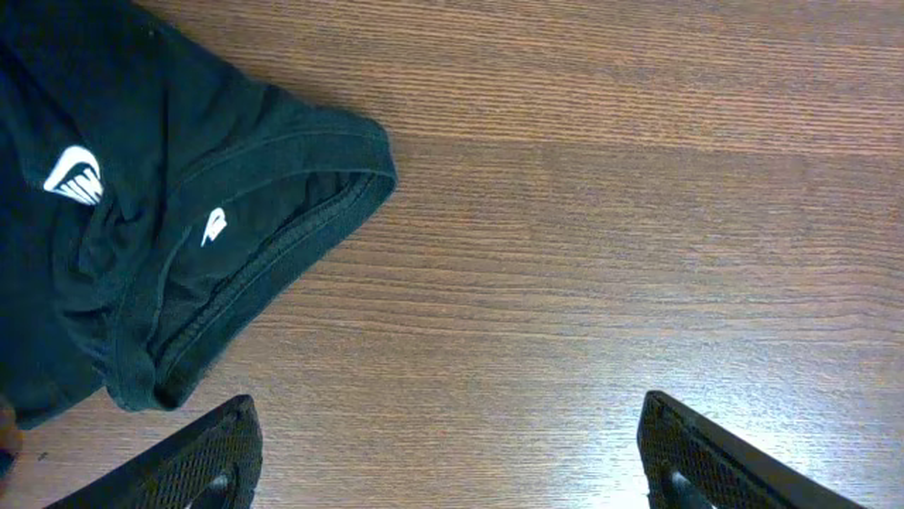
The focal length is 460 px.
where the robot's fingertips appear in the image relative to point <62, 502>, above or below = Above.
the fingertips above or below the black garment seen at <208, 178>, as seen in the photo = Below.
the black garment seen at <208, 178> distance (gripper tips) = 0.167 m.
